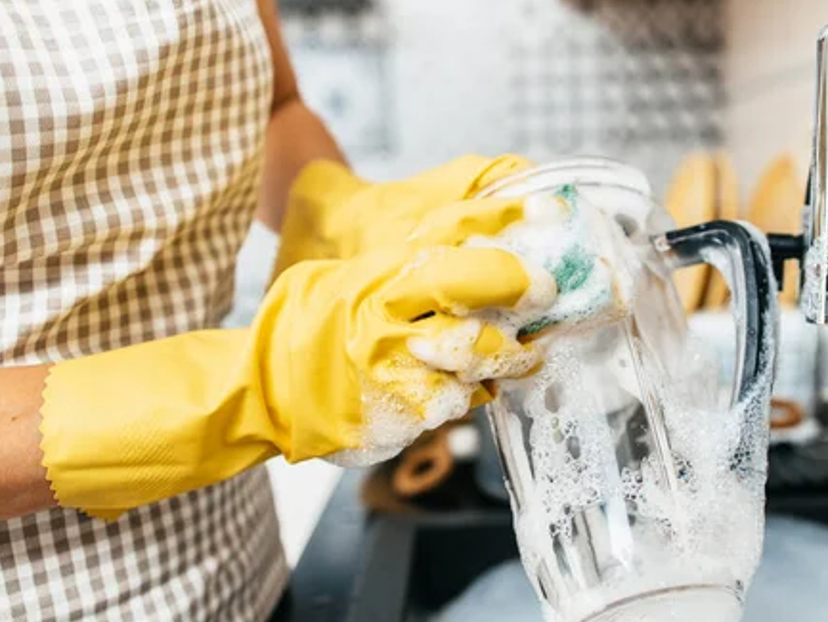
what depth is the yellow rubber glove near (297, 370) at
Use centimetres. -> 67.5 centimeters
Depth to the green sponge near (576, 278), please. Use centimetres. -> 64.0 centimeters
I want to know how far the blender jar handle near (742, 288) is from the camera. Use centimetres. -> 66.5 centimeters
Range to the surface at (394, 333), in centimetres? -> 64.2 centimeters
